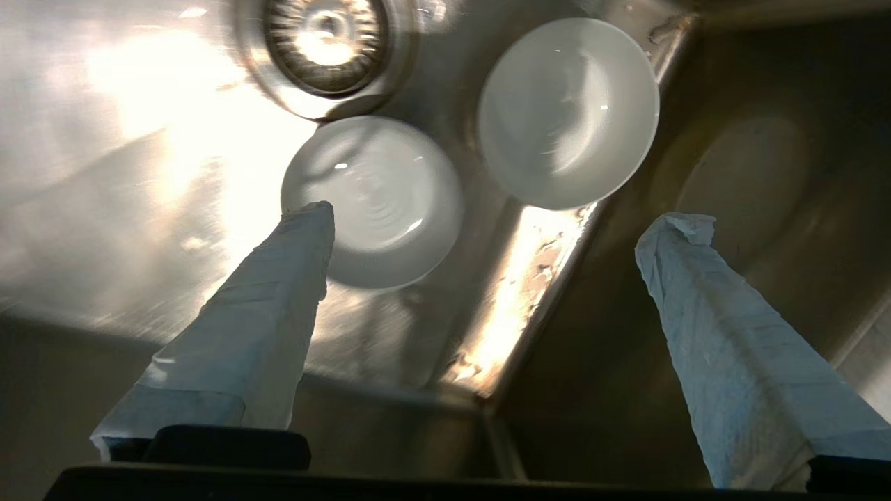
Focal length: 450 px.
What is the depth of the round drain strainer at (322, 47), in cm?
29.6
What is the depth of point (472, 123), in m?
0.33
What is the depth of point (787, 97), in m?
0.24
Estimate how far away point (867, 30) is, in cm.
21.3
